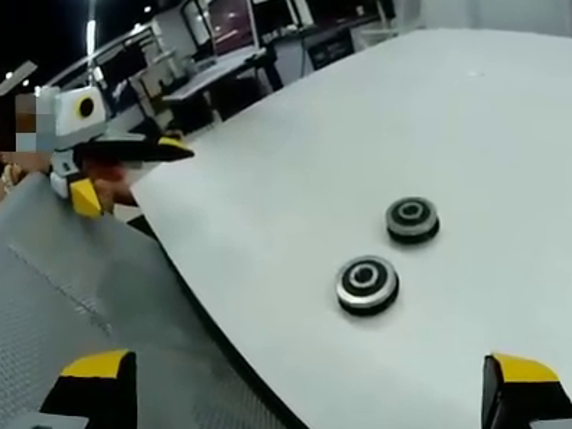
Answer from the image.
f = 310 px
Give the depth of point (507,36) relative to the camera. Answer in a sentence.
Point (507,36) sits 64.7 centimetres from the camera.
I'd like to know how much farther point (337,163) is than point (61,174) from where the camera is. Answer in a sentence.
Seen from the camera, point (337,163) lies further off than point (61,174) by about 11.5 centimetres.
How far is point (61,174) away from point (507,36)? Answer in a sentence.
Measured in 3D, the distance from point (61,174) to point (507,36) is 111.7 centimetres.
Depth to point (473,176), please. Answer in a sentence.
The distance from the camera to point (473,176) is 26.0 centimetres.
